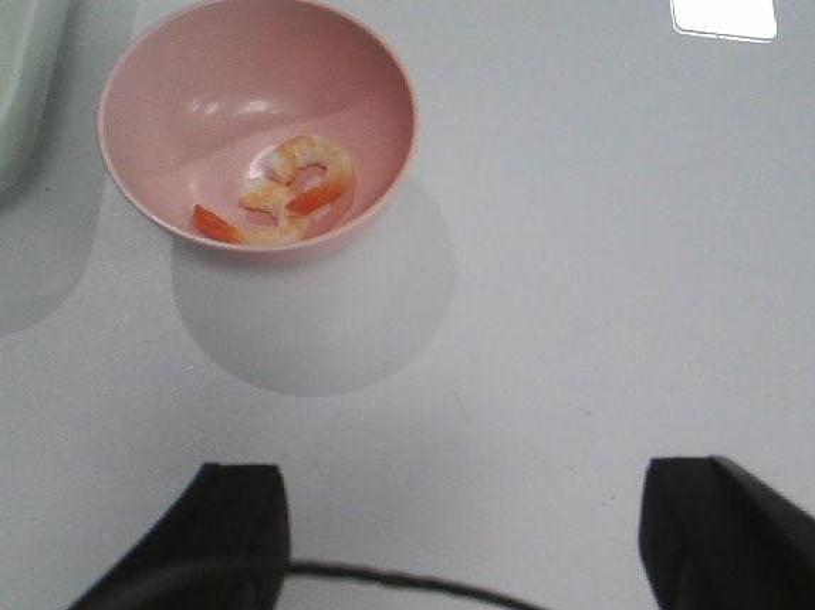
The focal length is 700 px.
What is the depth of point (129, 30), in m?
0.386
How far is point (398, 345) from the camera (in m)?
0.334
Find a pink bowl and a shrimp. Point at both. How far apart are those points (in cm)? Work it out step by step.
Pink bowl: at (234, 77), depth ≈ 34.4 cm
Shrimp: at (304, 149), depth ≈ 35.1 cm
Offset across the image ≈ 4.6 cm
Depth offset = 35.1 − 34.4 = 0.7 cm
Total distance = √(offset across the image² + depth offset²) = √(4.6² + 0.7²) = 4.7 cm
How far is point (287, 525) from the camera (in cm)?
11.6
